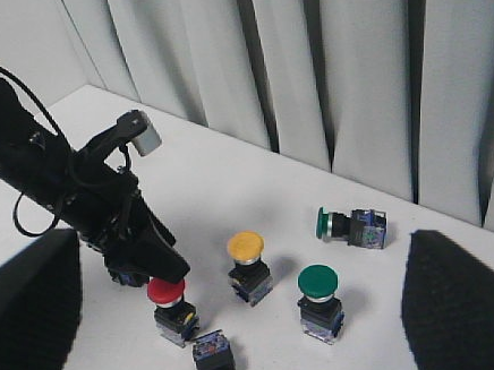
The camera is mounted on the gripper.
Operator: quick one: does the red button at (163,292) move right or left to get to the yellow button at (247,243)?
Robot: Right
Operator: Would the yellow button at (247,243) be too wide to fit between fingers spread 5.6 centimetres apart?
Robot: No
